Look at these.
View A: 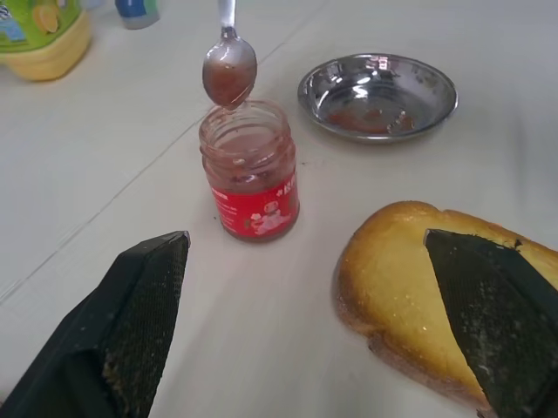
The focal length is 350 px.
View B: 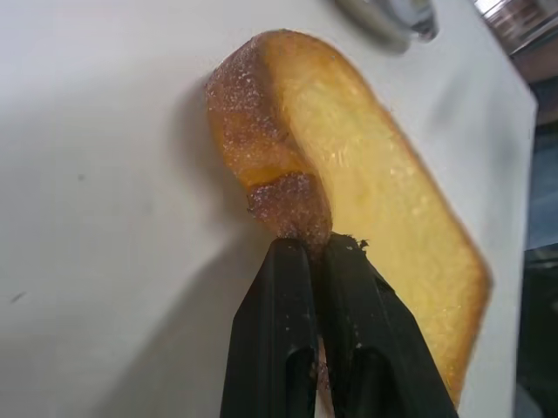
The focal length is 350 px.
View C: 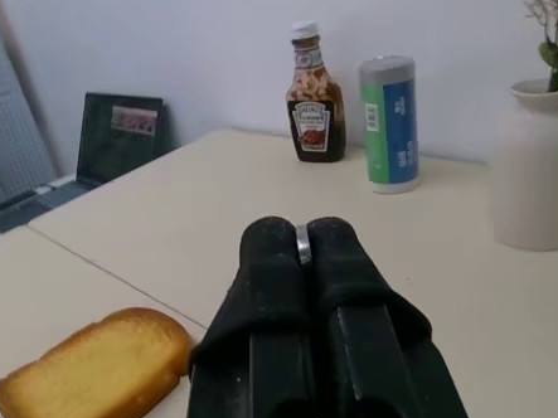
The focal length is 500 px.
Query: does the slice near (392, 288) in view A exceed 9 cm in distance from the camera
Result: Yes
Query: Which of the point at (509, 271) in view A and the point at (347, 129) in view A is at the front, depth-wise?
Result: The point at (509, 271) in view A, I think.
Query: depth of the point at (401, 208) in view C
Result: About 54.3 cm from the camera.
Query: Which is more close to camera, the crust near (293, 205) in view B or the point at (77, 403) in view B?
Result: The closer one is the point at (77, 403) in view B.
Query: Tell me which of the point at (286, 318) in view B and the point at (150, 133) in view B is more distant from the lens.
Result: The point at (150, 133) in view B is farther.
